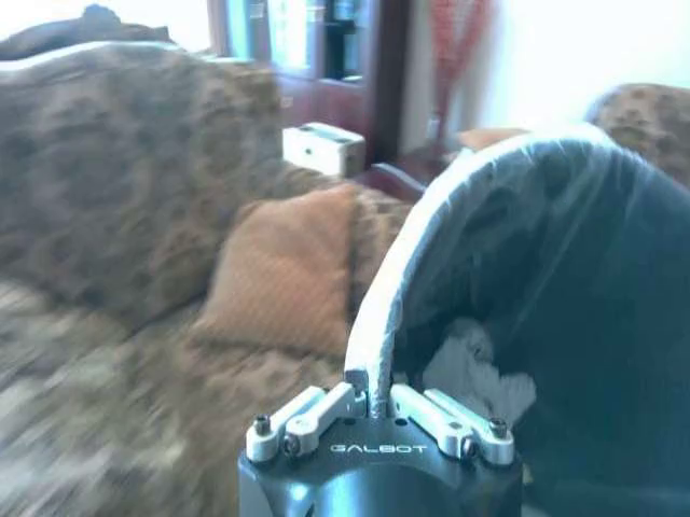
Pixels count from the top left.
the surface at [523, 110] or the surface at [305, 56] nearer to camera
the surface at [523, 110]
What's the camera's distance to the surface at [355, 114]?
2.28 m
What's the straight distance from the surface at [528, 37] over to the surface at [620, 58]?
0.44 m
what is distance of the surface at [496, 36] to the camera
2.00 m
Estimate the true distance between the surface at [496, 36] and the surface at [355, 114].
0.89 m
